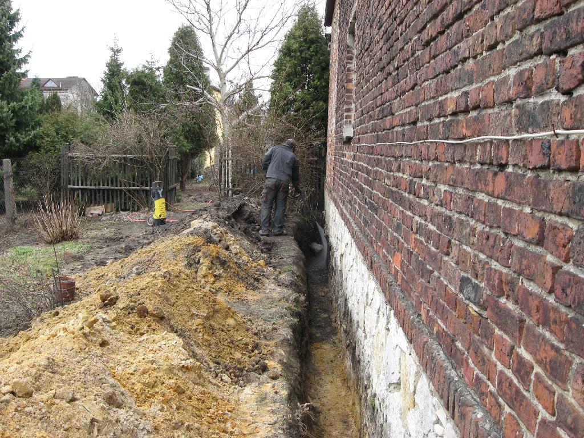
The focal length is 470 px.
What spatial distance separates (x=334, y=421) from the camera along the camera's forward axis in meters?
4.67

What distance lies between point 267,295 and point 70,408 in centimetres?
376

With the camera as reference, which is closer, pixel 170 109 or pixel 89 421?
pixel 89 421

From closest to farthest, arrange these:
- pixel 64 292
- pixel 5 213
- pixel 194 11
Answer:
pixel 64 292
pixel 5 213
pixel 194 11

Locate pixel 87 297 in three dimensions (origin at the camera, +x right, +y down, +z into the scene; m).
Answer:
(-2.17, 0.84, 5.01)

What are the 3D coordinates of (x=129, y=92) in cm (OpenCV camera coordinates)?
(-757, -587, 2192)

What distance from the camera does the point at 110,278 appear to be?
6.26m

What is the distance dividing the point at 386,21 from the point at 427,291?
242cm

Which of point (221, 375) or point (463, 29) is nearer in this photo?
point (463, 29)

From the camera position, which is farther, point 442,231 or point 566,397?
point 442,231

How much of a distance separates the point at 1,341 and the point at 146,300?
4.53 feet

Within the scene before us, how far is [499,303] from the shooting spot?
1597 mm

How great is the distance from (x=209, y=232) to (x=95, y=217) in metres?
7.54

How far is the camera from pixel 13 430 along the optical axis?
2.34m

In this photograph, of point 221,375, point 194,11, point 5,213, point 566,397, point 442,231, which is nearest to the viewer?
point 566,397

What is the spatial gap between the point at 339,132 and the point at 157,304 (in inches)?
189

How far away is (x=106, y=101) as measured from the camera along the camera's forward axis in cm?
2283

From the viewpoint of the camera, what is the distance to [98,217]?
13.4 metres

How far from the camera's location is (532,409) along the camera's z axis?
4.40 feet

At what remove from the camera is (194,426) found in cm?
303

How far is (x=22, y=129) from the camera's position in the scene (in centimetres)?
1471

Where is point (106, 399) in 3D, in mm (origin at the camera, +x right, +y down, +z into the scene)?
(-1106, 1075, 2811)

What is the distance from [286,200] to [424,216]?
767 cm
